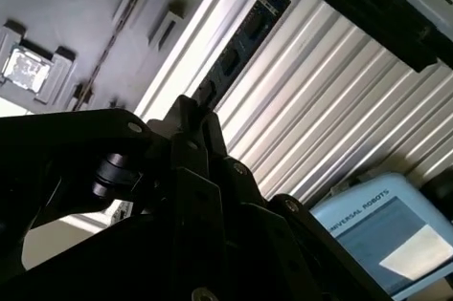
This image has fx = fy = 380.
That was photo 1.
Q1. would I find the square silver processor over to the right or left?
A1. left

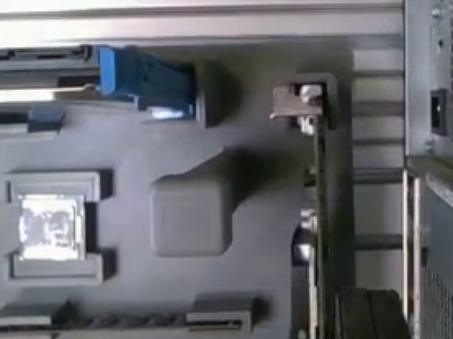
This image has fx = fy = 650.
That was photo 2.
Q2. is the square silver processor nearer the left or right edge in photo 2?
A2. left

